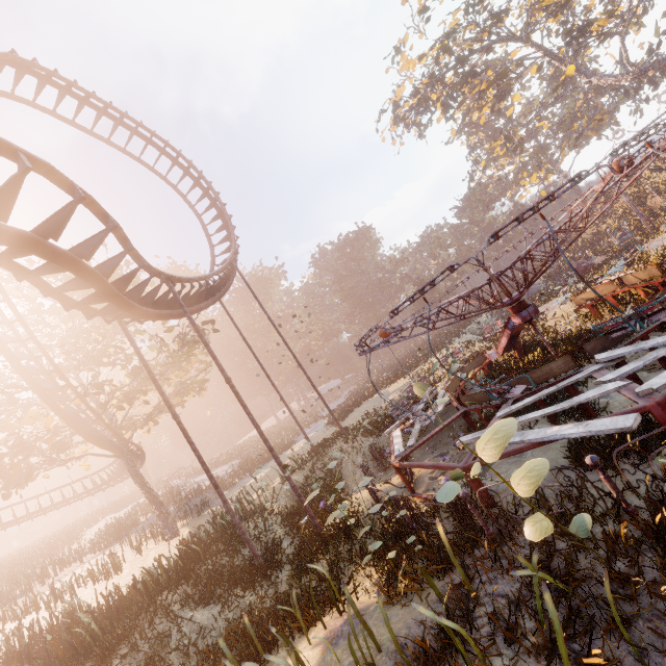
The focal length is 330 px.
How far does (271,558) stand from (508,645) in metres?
8.54

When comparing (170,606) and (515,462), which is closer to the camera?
(515,462)

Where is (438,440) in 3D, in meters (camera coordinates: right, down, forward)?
(3.94, 4.02, 12.43)

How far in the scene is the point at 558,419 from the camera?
7367mm

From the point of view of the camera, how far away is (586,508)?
14.9 ft

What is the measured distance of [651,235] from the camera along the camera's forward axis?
21.6m

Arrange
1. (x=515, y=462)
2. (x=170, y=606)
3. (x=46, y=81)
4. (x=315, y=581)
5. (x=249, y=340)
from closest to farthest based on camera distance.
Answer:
(x=515, y=462)
(x=315, y=581)
(x=170, y=606)
(x=46, y=81)
(x=249, y=340)

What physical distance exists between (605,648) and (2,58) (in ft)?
80.0

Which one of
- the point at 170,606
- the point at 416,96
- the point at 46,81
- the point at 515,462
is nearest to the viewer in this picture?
the point at 515,462

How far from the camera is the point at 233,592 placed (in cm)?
933

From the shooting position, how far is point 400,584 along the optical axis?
21.4 ft

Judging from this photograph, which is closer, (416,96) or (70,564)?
(70,564)

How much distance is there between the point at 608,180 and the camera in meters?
5.86

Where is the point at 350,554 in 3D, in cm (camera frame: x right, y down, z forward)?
(43, 559, 842)

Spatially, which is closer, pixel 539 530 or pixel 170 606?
pixel 539 530

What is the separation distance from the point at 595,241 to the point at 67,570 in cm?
5362

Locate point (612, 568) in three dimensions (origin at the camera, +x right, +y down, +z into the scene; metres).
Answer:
(3.13, 2.64, 3.73)

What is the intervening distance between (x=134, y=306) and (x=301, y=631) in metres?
8.86

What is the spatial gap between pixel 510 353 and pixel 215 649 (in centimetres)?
1466

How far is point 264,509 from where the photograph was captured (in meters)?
13.8

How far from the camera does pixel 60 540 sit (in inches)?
1375

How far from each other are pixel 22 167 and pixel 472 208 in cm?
6660

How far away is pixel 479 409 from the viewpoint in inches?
361
